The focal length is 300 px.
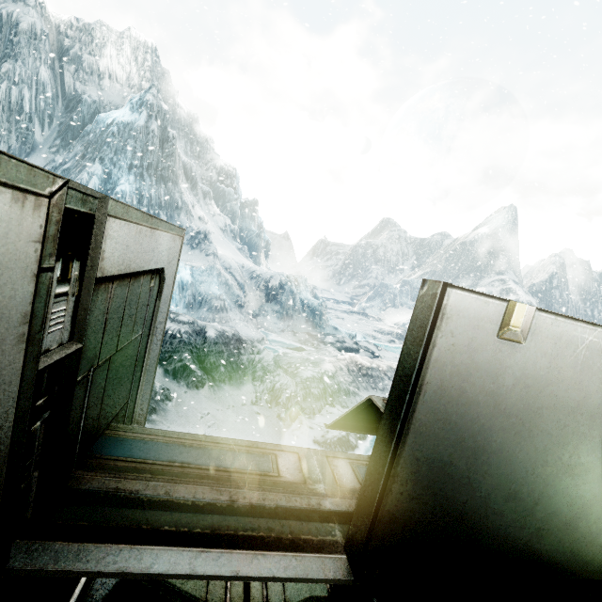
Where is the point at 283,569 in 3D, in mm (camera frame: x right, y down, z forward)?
(-73, 1127, 1264)

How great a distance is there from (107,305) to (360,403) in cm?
267

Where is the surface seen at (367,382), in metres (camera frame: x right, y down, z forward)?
(3.85, 4.73, 17.48)

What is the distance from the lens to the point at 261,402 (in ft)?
38.8

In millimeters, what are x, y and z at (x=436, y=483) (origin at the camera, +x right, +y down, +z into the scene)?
(587, 787, 1301)

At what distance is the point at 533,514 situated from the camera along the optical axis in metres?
1.43

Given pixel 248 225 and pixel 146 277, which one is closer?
pixel 146 277

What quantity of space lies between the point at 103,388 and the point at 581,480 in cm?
247

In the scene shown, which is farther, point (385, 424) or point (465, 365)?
point (385, 424)

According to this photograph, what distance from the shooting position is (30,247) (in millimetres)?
799

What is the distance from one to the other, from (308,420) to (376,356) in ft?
51.5

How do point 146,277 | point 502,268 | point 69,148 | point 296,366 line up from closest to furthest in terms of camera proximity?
point 146,277
point 296,366
point 69,148
point 502,268

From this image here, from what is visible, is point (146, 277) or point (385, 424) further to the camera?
point (146, 277)

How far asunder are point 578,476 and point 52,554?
2268 mm

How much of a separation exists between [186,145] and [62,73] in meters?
14.6

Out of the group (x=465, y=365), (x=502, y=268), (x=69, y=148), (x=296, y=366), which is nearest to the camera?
(x=465, y=365)

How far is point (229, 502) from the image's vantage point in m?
1.53

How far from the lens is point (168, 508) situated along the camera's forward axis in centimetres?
141

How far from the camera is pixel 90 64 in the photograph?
31938 millimetres

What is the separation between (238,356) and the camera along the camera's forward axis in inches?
527

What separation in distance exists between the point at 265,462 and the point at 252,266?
30.5 m

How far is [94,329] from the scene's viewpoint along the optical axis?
1.36m

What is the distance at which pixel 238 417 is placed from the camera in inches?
416
